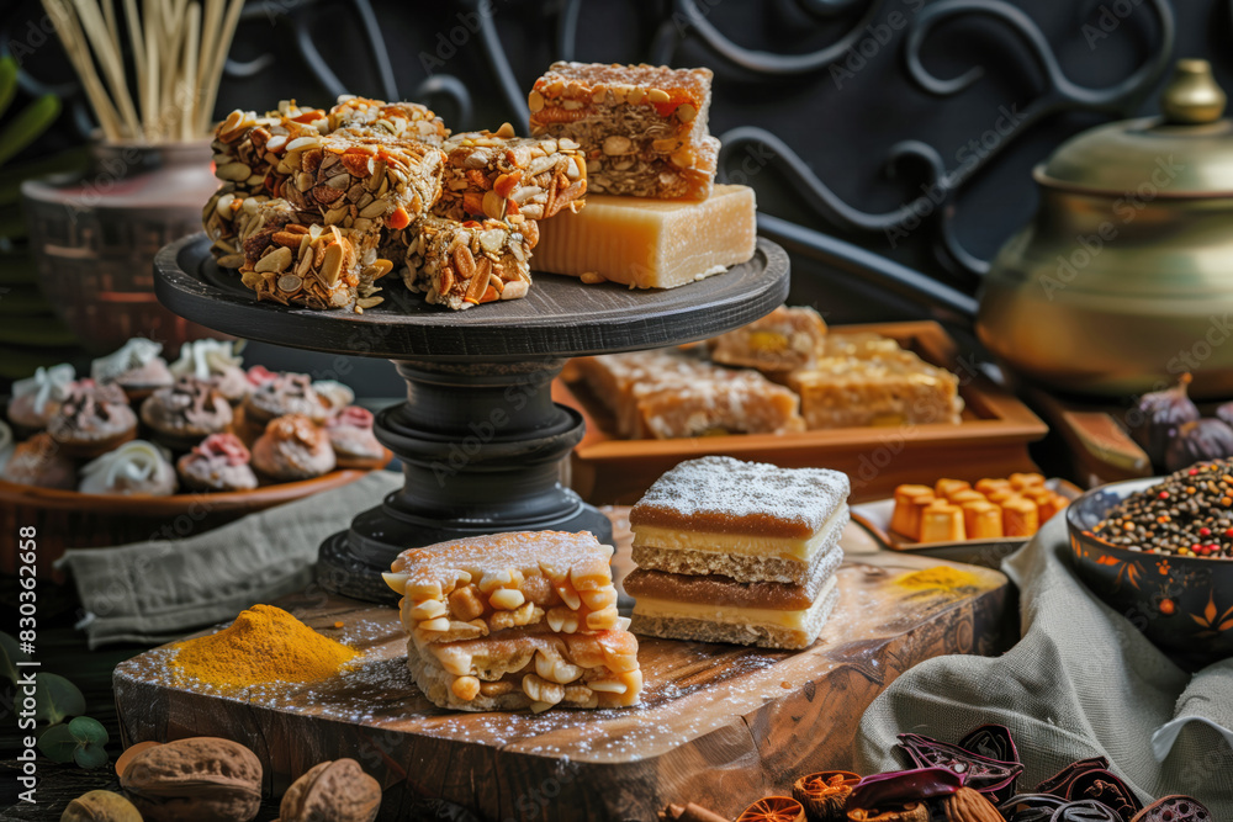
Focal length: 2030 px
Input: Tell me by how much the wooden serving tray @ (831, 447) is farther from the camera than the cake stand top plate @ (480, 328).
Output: 26.8cm.
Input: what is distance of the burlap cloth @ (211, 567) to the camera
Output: 92.0cm.
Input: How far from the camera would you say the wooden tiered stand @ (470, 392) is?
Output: 81.3cm.
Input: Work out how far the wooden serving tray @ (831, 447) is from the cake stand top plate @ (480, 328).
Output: 31.3cm.
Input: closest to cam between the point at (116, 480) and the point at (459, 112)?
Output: The point at (116, 480).
